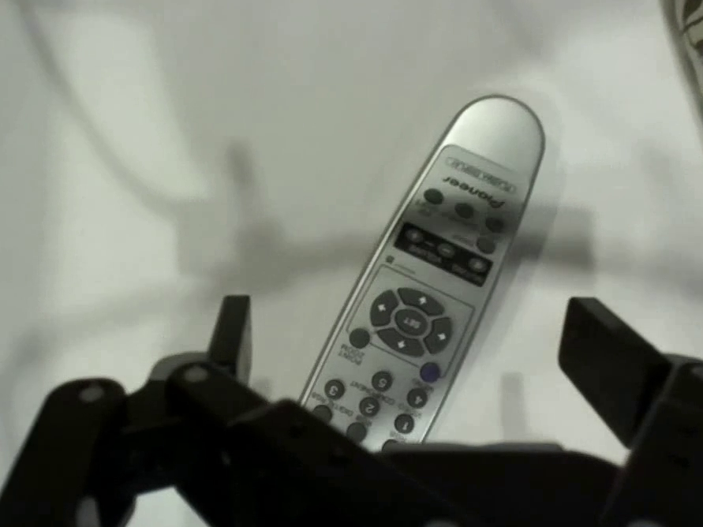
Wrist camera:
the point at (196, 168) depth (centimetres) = 24
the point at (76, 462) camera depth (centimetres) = 9
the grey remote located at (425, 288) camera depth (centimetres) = 21
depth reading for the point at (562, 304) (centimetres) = 23
